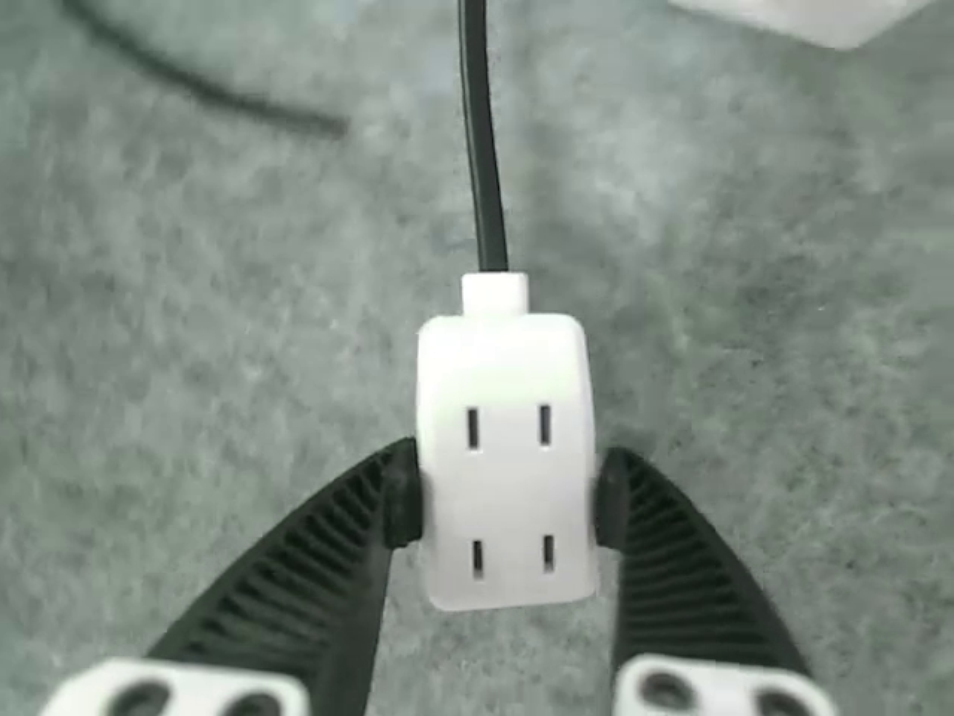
Quick check: width of the four-slot socket block in millimeters? Format: JSON -> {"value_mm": 32}
Along whichever side is longest, how long is the four-slot socket block in millimeters? Format: JSON -> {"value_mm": 60}
